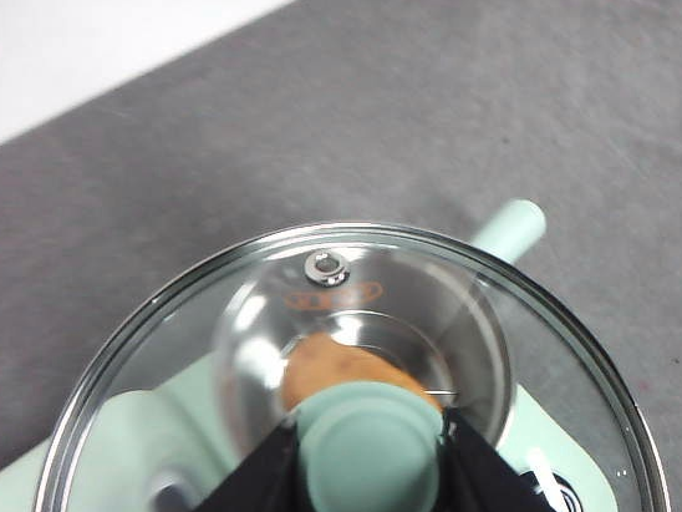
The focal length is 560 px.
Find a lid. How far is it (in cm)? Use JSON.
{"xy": [406, 318], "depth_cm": 18.1}
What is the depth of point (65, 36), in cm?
48.8
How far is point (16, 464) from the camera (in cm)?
31.2
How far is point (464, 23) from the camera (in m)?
0.62
